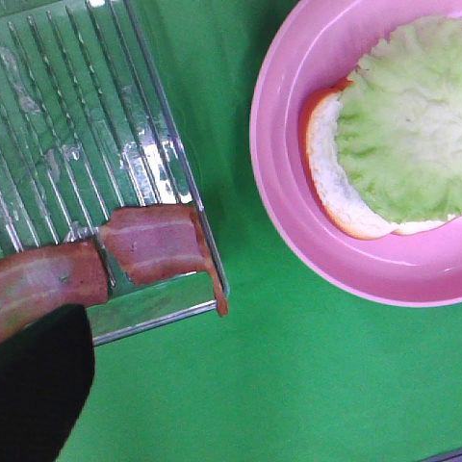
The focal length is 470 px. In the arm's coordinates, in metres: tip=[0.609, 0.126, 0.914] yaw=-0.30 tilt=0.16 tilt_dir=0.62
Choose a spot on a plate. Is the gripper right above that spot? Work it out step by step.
Plate: at (452, 264)
Where the gripper would land: (248, 191)
Gap right in the image ≈ 0.131 m
Gap up in the image ≈ -0.045 m
Image right, in the arm's axes = (cos(yaw), sin(yaw)) = (cos(-0.30), sin(-0.30)) = (0.955, -0.296)
Image up, in the arm's axes = (-sin(yaw), cos(yaw)) = (0.296, 0.955)
Move = gap right × image right + gap up × image up = 0.131 × (0.955, -0.296) + (-0.045) × (0.296, 0.955) = (0.112, -0.082) m
Goal = tip + move = (0.609, 0.126) + (0.112, -0.082) = (0.721, 0.044) m
Length of the move = √(0.112² + (-0.082)²) = 0.139 m
Lined up (within 0.02 m)? 0.139 ≥ 0.02, so no
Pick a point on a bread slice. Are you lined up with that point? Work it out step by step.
Bread slice: at (344, 206)
Where the gripper would land: (248, 191)
Gap right in the image ≈ 0.056 m
Gap up in the image ≈ -0.004 m
Image right, in the arm's axes = (cos(yaw), sin(yaw)) = (cos(-0.30), sin(-0.30)) = (0.955, -0.296)
Image up, in the arm's axes = (-sin(yaw), cos(yaw)) = (0.296, 0.955)
Move = gap right × image right + gap up × image up = 0.056 × (0.955, -0.296) + (-0.004) × (0.296, 0.955) = (0.052, -0.020) m
Goal = tip + move = (0.609, 0.126) + (0.052, -0.020) = (0.661, 0.106) m
Length of the move = √(0.052² + (-0.020)²) = 0.056 m
Lined up (within 0.02 m)? 0.056 ≥ 0.02, so no
